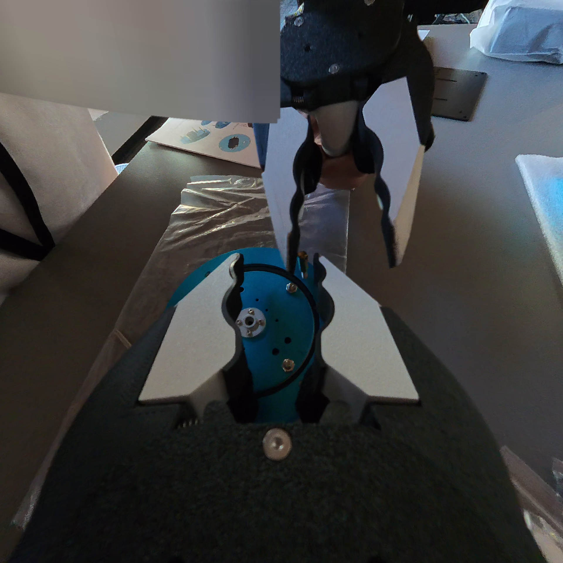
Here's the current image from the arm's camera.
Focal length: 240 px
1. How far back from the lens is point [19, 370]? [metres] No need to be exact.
0.18
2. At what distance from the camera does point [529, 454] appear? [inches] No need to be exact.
5
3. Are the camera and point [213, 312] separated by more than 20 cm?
No
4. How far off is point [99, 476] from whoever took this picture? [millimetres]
48
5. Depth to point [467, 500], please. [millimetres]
42
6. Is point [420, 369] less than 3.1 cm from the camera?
No
